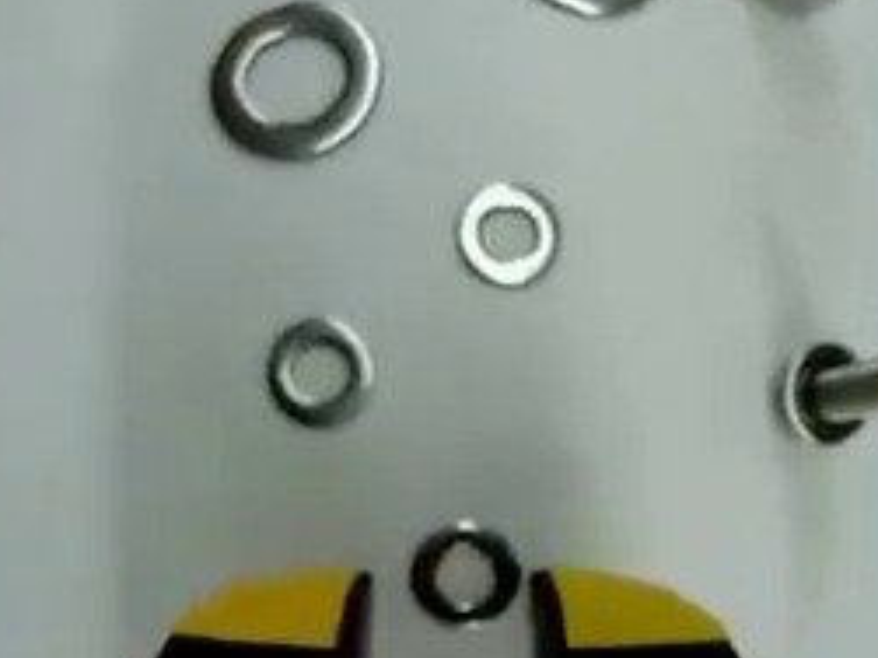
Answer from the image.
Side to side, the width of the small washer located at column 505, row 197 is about 0.7 inches.
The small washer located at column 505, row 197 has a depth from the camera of 5.5 inches.
